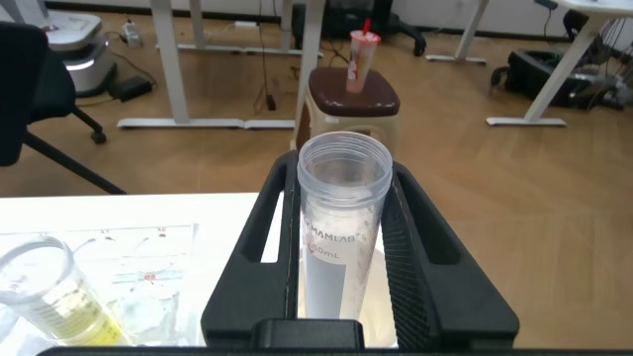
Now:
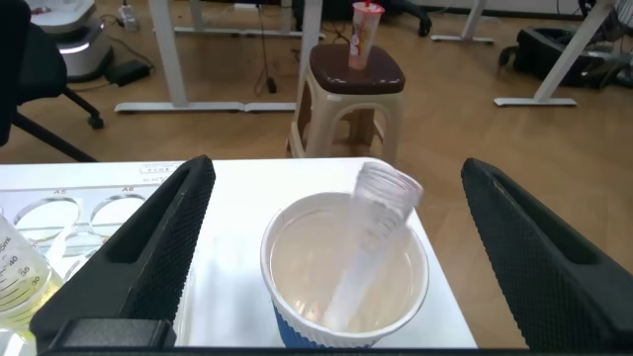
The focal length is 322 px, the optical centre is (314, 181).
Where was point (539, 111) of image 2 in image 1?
[529, 130]
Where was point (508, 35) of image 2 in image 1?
[500, 55]
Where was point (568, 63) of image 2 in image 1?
[556, 85]
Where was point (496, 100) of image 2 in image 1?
[488, 119]
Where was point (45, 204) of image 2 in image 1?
[89, 242]
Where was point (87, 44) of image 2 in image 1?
[92, 60]
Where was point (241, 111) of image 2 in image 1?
[241, 128]
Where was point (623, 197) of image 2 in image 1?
[610, 216]
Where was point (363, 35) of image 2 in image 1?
[360, 61]
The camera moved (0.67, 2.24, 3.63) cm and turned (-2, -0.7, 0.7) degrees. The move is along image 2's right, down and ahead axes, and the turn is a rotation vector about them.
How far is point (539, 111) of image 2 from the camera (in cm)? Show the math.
Same point in image 1: (529, 130)
Lens distortion: small
Without the rotation = (529, 130) rotated by (2, 0.7, -0.7) degrees = (535, 115)
Disparity in x = 535 − 539 = -4 px, too small to triangulate
Depth ≈ 189.3 cm
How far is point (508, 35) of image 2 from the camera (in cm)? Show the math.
Same point in image 1: (500, 55)
Lens distortion: small
Without the rotation = (500, 55) rotated by (2, 0.7, -0.7) degrees = (506, 39)
Disparity in y = 39 − 35 = 4 px, too small to triangulate
Depth ≈ 275.6 cm
